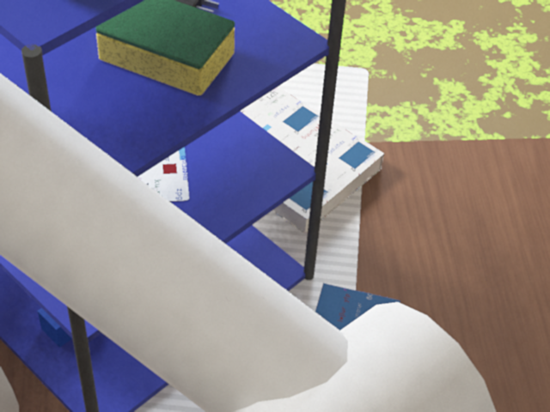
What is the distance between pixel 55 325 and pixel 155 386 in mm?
130

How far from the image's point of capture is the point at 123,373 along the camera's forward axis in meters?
1.18

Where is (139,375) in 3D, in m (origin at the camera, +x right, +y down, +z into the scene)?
(-0.150, 0.188, 1.182)

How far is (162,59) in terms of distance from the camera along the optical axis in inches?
37.36

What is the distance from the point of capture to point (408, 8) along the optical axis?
300.0cm

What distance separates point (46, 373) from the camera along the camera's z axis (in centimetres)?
117.8

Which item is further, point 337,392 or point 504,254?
point 504,254

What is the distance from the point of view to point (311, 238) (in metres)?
1.23

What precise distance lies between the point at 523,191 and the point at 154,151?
64.9cm

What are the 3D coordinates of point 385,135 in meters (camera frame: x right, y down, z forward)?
(0.275, -0.177, 2.666)

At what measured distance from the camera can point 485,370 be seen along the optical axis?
1.22 metres

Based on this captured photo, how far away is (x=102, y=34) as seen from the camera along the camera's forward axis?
96.1 cm

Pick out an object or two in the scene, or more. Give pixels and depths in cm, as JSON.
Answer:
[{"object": "sponge", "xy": [168, 43], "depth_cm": 95.1}]

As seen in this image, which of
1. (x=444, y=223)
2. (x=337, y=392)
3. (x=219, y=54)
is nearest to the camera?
(x=337, y=392)

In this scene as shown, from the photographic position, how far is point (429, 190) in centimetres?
139.6

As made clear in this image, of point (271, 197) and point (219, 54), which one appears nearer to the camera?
point (219, 54)

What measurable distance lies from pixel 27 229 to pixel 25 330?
708 mm

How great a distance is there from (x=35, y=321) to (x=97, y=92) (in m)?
0.37
